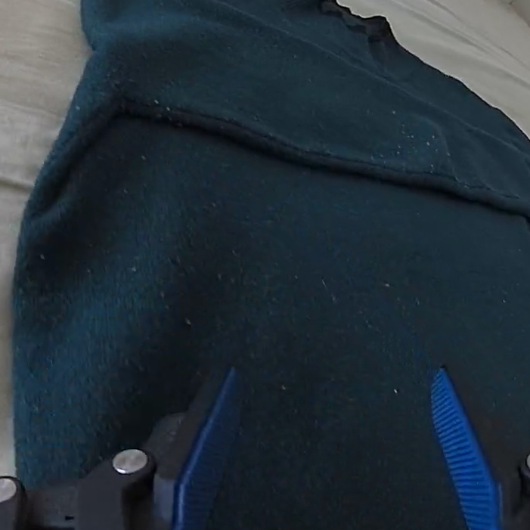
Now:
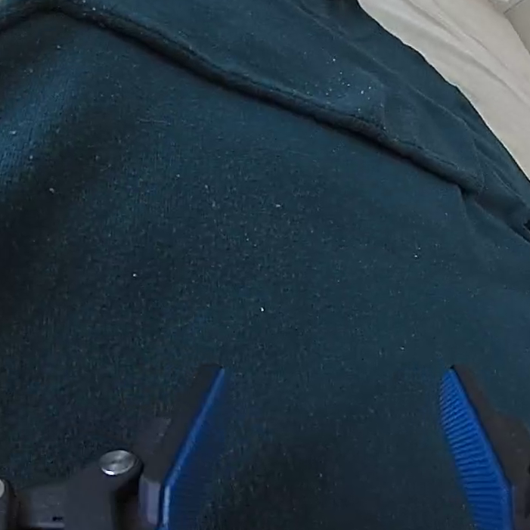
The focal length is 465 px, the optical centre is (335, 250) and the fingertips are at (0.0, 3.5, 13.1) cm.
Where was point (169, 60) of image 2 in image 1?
[251, 149]
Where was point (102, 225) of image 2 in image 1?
[244, 347]
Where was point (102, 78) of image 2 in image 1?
[199, 187]
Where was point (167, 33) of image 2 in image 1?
[245, 122]
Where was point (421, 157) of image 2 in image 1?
[490, 198]
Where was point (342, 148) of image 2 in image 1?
[424, 208]
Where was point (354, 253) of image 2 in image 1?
[457, 314]
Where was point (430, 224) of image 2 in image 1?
[511, 266]
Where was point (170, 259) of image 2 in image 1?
[310, 364]
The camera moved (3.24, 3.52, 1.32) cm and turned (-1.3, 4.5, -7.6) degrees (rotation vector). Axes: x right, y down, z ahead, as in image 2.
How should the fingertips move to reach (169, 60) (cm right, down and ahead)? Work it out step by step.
Match in image 1: (251, 149)
Lens distortion: too large to triangulate
Depth by eye ≈ 21.0 cm
Right of the camera ≈ -8.4 cm
Down from the camera ≈ -9.6 cm
Offset = (right, down, depth) - fingertips = (-8.4, -9.6, 21.0) - (0.0, 3.5, 13.1) = (-8.4, -13.1, 7.9) cm
Would closing now pinch that exact spot? no
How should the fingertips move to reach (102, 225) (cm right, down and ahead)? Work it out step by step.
Match in image 1: (244, 347)
Lens distortion: significant, but it mostly cancels in the depth
Without the rotation = (244, 347) rotated by (1.3, -4.5, 7.6) degrees = (194, 322)
Parallax in y = 322 - 225 = 97 px
Pixels from centre = 322 - 250 = 72 px
Depth = (focal length * move down - pixels from centre * move ahead) / parallax = (465 * 3.52 - 72 * 1.32) / 97 = (1636.8 - 95.04) / 97 = 1541.76 / 97 = 15.9 cm
Right of the camera ≈ -8.8 cm
Down from the camera ≈ -0.9 cm
Offset = (right, down, depth) - fingertips = (-8.8, -0.9, 15.9) - (0.0, 3.5, 13.1) = (-8.8, -4.4, 2.8) cm
Would closing now pinch that exact spot? no
